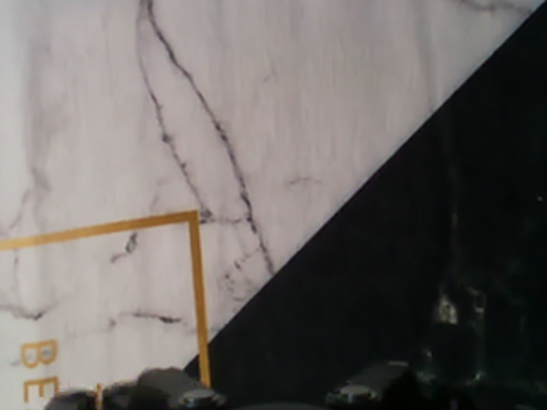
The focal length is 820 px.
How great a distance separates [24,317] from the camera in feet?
1.43

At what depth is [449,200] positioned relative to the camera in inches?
16.62

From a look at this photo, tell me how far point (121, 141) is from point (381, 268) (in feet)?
0.49

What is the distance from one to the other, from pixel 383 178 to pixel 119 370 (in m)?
0.17

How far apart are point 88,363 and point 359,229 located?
0.15m

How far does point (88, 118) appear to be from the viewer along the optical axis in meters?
0.43

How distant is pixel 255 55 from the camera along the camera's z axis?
1.390 ft

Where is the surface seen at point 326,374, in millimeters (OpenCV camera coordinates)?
(27, 86, 430)

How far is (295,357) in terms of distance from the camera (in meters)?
0.43

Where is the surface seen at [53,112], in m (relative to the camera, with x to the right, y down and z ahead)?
(-0.114, -0.048, 0.431)

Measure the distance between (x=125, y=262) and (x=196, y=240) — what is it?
39 millimetres

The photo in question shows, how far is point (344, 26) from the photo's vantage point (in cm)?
42.1

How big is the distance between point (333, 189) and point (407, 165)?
0.130ft

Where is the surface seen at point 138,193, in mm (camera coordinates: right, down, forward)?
(-70, -6, 430)

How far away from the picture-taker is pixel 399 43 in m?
0.42

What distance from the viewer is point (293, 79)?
1.389 feet

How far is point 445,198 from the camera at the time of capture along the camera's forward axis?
1.386 feet

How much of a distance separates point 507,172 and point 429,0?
0.10m
